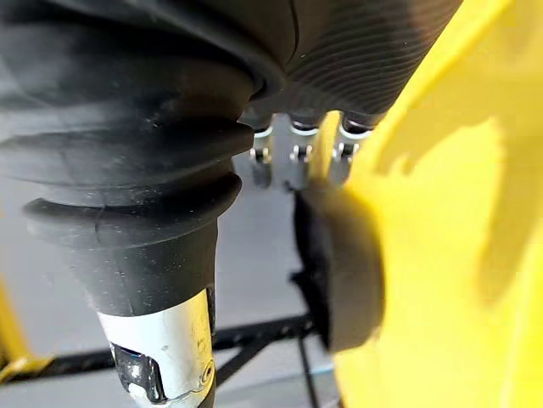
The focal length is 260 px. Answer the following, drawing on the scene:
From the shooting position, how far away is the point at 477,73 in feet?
0.49

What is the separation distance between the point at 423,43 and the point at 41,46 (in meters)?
0.09

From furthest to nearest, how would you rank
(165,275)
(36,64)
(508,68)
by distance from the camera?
(508,68) > (165,275) > (36,64)

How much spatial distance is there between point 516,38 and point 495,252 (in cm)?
11.6

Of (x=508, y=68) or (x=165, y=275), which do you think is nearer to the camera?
(x=165, y=275)

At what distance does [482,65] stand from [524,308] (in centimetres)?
14.0

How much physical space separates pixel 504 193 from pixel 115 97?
0.623 ft

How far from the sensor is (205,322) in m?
0.08

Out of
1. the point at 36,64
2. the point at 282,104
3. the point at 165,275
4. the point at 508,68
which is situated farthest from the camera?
the point at 508,68

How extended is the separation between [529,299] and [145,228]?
195mm

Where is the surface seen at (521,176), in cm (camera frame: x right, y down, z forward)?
(13.4, -2.1, 13.5)

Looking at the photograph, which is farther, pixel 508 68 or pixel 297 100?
pixel 508 68

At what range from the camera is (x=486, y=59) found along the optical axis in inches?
5.55

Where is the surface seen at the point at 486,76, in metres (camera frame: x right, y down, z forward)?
(0.123, -0.078, 0.143)

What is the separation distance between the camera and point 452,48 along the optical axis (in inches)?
6.29

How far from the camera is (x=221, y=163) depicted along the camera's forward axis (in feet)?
0.21

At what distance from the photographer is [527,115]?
0.13 metres

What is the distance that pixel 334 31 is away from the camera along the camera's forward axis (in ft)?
0.21

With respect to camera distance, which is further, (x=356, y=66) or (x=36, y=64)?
(x=356, y=66)

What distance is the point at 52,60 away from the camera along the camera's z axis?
39 mm

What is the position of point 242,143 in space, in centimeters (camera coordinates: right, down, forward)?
(-0.7, -1.9, 6.6)

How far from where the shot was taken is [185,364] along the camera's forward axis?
0.08 m
